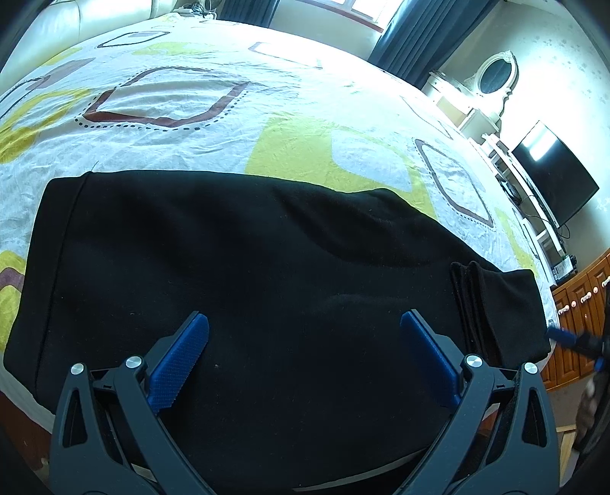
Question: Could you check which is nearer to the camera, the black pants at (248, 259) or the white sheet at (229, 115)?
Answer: black pants

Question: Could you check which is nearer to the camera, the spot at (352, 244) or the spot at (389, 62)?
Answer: spot at (352, 244)

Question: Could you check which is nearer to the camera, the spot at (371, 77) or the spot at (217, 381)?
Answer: spot at (217, 381)

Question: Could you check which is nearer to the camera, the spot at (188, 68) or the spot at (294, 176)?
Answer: spot at (294, 176)

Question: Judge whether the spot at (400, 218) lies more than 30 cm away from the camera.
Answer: no

